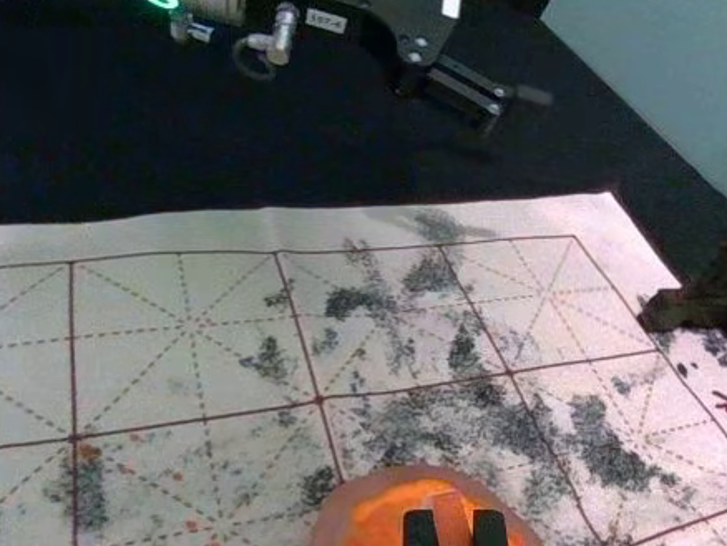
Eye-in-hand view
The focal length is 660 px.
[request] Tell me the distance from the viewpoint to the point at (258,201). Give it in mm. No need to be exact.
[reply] 391 millimeters
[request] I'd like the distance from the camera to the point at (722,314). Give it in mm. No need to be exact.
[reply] 358 millimeters
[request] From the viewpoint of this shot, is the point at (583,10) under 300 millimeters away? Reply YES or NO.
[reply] NO
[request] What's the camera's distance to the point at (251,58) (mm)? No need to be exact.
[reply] 330 millimeters
